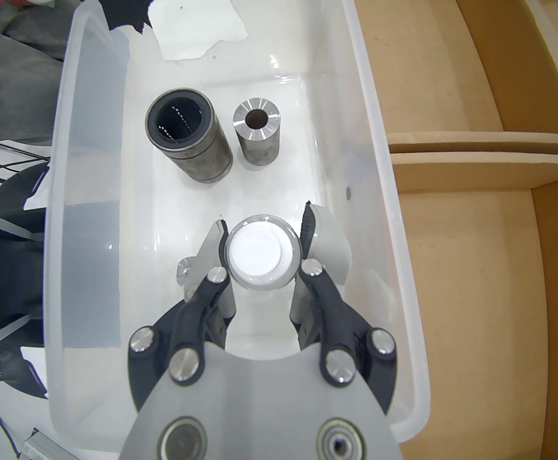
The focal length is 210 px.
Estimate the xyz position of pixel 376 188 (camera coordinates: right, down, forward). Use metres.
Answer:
(0.057, -0.018, 0.113)

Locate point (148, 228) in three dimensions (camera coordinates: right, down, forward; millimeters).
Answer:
(-125, 6, 207)

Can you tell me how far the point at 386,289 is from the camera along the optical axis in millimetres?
114

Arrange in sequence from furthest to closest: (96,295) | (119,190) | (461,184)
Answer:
(119,190) → (461,184) → (96,295)

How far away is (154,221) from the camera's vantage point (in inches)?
8.17

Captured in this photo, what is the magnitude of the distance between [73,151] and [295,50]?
20.3cm

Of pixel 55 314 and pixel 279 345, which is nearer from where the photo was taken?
pixel 55 314

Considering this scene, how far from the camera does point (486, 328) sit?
0.18 metres

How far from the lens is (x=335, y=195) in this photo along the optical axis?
18.8 centimetres

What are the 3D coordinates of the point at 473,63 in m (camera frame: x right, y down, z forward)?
(0.236, -0.187, 0.216)

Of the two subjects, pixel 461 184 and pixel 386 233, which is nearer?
pixel 386 233

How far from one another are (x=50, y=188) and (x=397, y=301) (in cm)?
20.0

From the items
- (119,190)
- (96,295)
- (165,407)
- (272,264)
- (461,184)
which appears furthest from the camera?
(119,190)

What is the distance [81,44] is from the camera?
131mm

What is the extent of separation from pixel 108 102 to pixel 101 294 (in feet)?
0.51

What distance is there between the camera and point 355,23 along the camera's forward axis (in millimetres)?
122

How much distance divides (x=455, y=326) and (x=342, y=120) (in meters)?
0.21

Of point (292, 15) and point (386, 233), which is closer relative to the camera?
point (386, 233)

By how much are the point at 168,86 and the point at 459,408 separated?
1.429 feet

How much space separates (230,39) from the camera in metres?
0.18

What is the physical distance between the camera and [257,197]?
209 mm

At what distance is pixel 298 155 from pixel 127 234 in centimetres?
19.0

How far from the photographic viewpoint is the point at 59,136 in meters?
0.12
